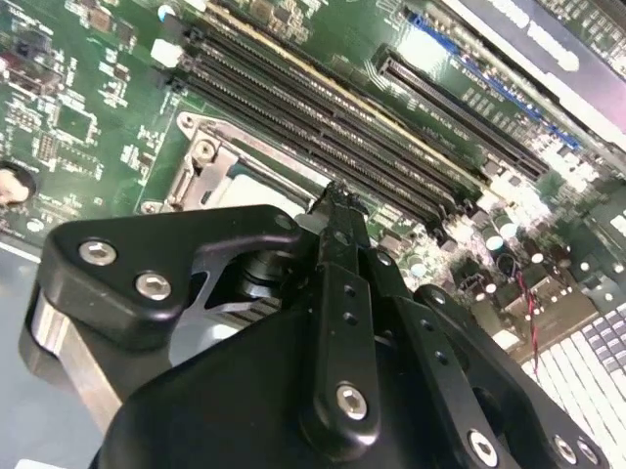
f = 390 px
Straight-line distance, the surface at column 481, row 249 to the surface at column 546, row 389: 7.6 centimeters.
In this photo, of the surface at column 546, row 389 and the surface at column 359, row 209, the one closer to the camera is the surface at column 359, row 209.
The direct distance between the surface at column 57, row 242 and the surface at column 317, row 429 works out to 5.4 centimeters.
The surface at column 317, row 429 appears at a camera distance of 5.9 centimeters.
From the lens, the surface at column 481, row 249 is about 21.1 centimeters away.
